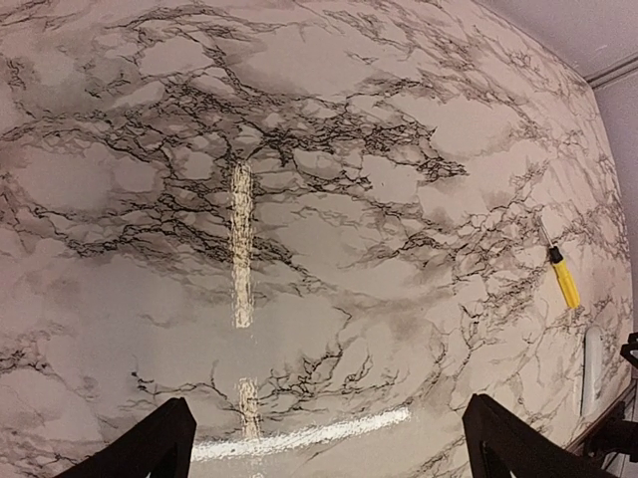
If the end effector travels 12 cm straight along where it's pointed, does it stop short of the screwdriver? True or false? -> True
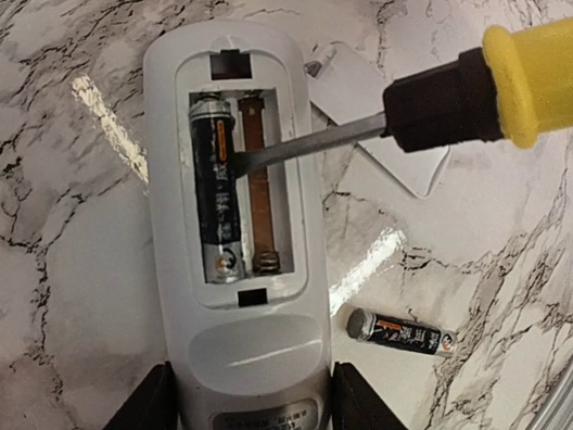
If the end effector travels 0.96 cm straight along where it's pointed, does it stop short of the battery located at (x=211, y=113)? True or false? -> True
